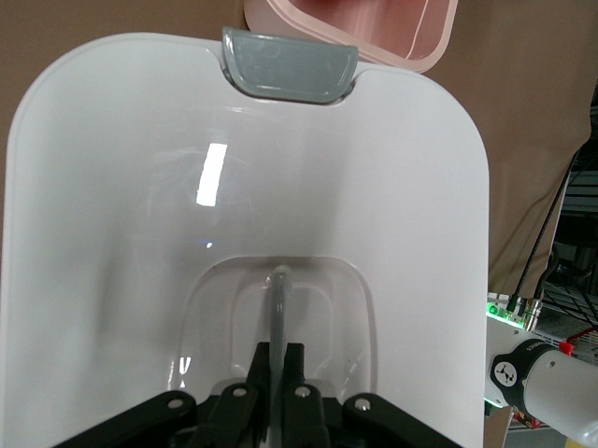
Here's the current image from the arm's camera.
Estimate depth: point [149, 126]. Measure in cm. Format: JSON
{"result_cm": 16}
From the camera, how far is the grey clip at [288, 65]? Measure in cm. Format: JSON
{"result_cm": 16}
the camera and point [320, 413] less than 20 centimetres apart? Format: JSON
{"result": true}
